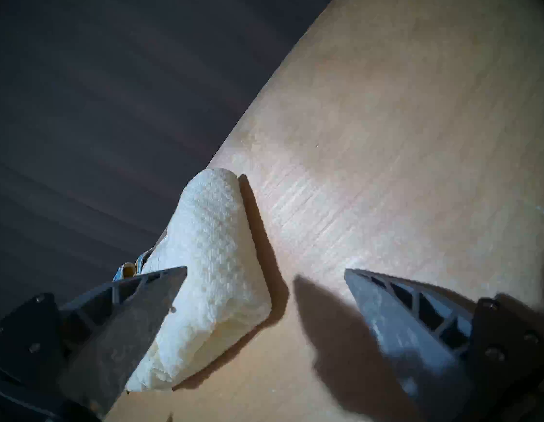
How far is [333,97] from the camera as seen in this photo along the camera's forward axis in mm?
205

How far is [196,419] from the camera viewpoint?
168 mm

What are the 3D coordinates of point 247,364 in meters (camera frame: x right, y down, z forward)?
(-0.017, 0.106, 0.155)

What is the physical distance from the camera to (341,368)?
0.11 m

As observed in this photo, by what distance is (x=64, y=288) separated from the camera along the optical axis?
1.15 meters

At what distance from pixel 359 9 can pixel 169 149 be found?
32.47 inches

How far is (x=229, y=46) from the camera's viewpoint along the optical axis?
720 mm

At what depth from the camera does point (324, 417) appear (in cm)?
10.2

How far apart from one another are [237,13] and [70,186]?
921 mm

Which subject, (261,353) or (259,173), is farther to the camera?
(259,173)

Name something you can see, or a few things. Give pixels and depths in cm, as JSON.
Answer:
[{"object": "cream towel", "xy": [217, 268], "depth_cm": 15.2}]

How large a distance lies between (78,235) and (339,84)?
127.8 centimetres

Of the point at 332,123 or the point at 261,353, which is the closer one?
the point at 261,353

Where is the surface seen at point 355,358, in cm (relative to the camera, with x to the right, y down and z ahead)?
(4.0, 7.0, 10.6)

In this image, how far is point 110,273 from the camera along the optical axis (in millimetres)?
1166

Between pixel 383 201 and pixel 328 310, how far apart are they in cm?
6.7

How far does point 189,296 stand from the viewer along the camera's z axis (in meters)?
0.15

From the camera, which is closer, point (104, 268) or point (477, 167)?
point (477, 167)
